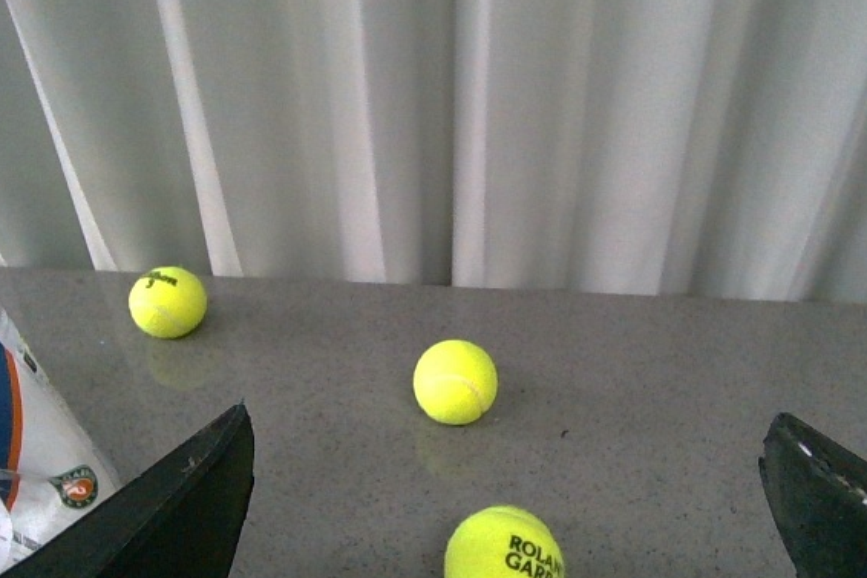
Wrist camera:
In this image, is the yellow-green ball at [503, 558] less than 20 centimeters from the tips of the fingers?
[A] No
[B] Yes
A
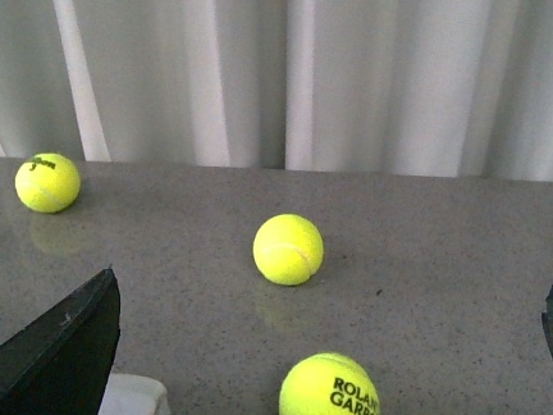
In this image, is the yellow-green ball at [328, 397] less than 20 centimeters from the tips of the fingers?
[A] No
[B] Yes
A
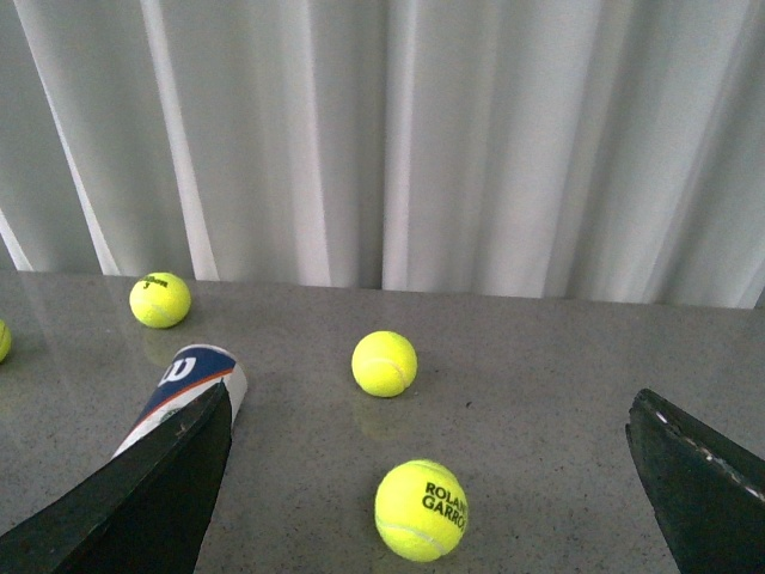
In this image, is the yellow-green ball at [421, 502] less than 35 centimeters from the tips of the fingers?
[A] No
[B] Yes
B
